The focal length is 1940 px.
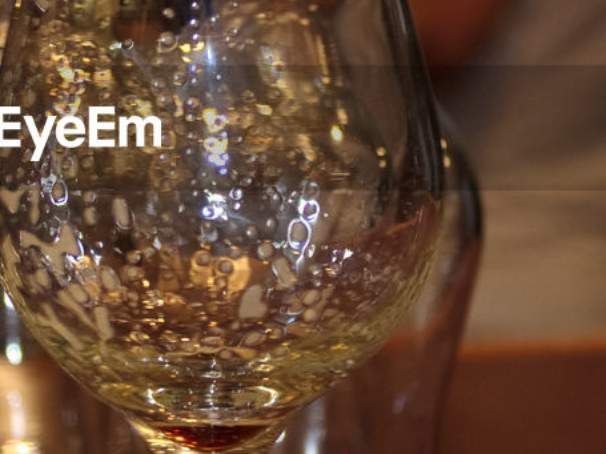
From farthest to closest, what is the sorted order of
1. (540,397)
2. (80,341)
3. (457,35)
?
(457,35), (540,397), (80,341)

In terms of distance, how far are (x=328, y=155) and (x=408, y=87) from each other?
37mm

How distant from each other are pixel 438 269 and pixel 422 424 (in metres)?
0.06

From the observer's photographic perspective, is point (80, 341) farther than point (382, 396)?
No

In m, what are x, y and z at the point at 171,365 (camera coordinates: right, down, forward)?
(-0.03, 0.03, 0.48)

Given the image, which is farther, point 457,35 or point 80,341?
point 457,35

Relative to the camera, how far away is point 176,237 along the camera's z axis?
483 mm

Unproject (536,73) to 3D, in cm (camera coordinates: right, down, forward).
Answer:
(19, -13, 160)

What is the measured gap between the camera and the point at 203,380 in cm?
49

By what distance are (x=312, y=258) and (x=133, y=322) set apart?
0.05 metres

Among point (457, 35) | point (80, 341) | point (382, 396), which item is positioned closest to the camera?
point (80, 341)

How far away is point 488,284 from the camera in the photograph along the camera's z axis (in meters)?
1.50

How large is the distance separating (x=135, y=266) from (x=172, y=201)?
0.02 metres

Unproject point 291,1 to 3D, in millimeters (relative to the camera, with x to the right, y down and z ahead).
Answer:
(-3, -60, 514)

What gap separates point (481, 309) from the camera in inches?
59.7

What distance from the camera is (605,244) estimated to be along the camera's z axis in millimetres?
1508

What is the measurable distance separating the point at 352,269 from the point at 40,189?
0.08m

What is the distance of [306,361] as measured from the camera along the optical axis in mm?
493

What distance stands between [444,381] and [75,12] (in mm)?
244

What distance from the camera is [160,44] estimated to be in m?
0.49

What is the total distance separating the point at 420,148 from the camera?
1.69 feet

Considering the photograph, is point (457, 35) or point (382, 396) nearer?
point (382, 396)

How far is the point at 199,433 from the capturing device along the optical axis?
0.50 meters
